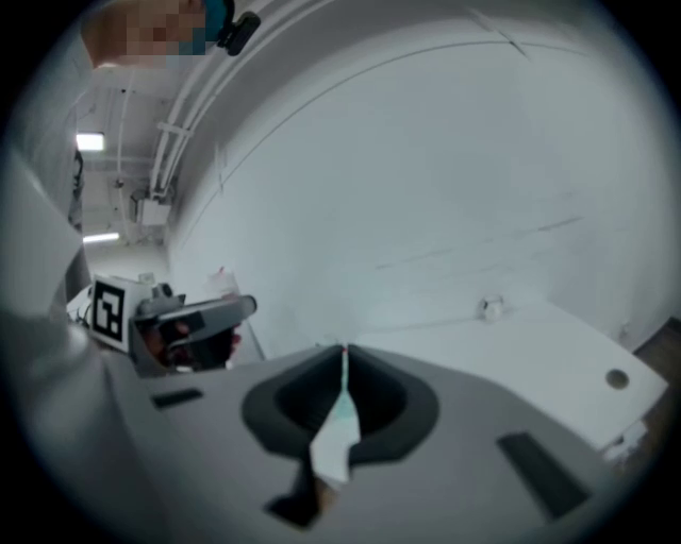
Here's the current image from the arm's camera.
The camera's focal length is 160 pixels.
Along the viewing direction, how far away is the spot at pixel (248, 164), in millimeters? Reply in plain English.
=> Roughly 994 mm.
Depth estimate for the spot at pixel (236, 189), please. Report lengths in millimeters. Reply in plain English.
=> Depth: 1097 mm.
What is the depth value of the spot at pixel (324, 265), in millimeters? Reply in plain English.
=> I'd estimate 834 mm.
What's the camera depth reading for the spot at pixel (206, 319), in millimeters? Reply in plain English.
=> Maybe 130 mm.
